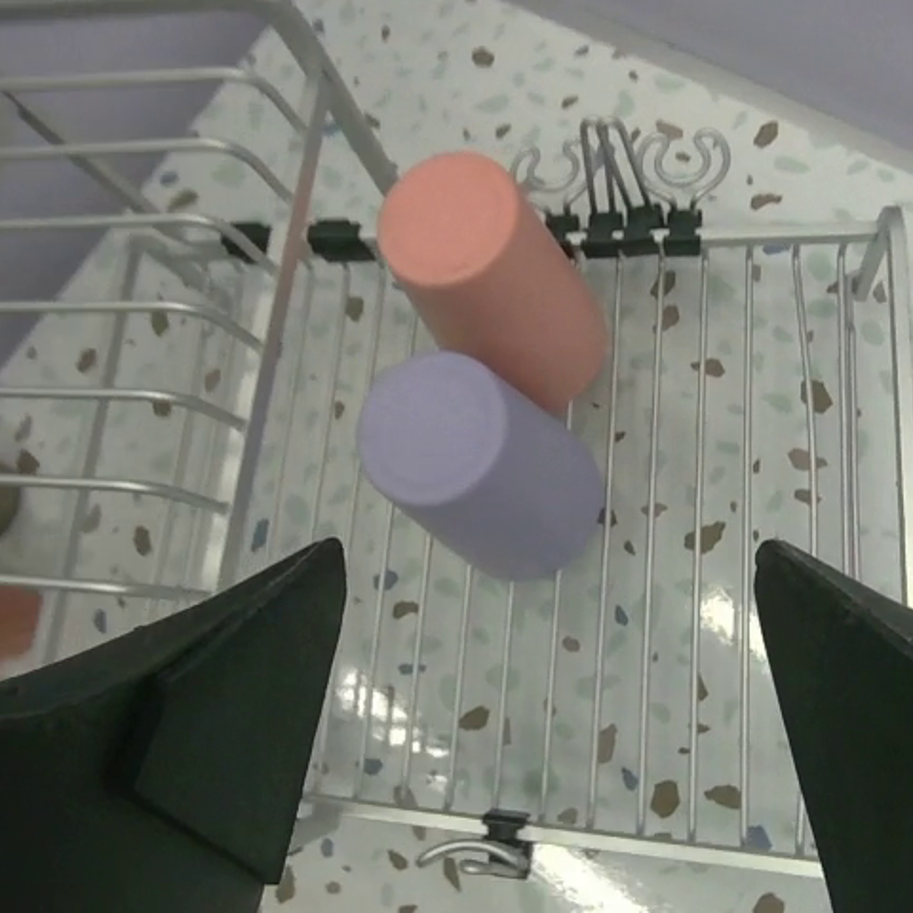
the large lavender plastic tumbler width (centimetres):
6.4
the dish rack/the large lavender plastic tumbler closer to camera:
large lavender plastic tumbler
